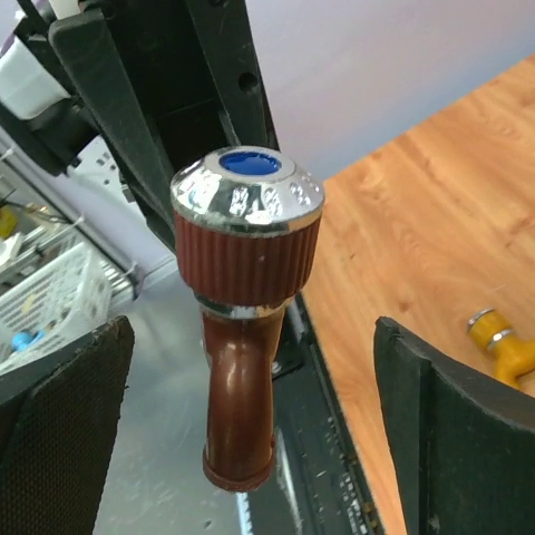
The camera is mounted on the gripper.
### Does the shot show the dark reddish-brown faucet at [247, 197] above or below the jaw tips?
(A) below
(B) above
B

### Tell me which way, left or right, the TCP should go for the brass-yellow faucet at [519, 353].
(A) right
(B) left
A

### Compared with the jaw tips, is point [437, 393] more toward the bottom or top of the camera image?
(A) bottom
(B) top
A

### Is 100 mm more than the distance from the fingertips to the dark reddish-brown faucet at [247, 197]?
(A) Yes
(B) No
A

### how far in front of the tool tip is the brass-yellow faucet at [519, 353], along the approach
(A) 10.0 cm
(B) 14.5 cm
B

